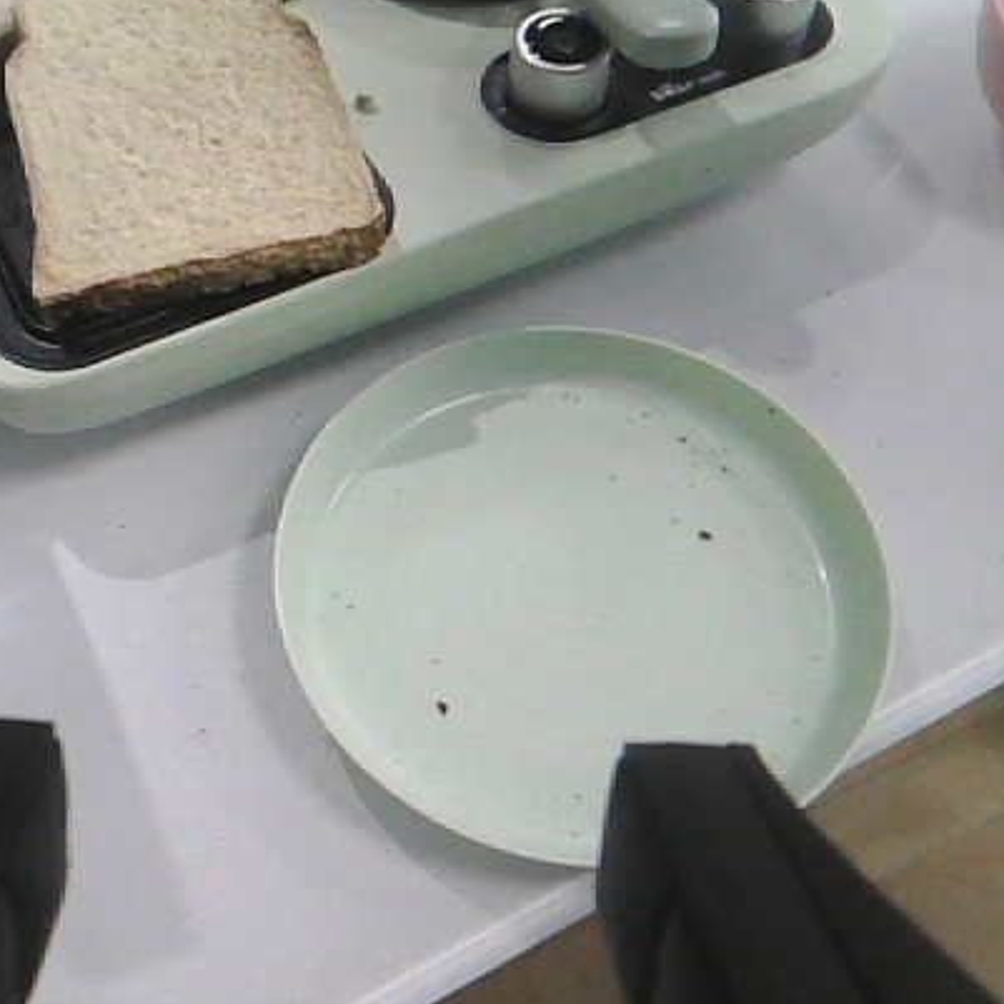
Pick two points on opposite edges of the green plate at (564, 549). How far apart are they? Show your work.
True size ≈ 18.2 cm
Edges: (299, 672), (859, 501)
Size in pixels = √((859 - 299)² + (672 - 501)²) = 586 px
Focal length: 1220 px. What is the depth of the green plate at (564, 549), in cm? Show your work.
Distance from the camera = focal length × true size / size in pixels = 1220 × 18.2 / 586 = 37.9 cm
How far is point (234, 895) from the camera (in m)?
0.344
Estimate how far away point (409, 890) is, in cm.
34.4
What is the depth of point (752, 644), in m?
0.374
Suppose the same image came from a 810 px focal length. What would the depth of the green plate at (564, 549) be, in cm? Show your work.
Distance from the camera = focal length × true size / size in pixels = 810 × 18.2 / 586 = 25.2 cm
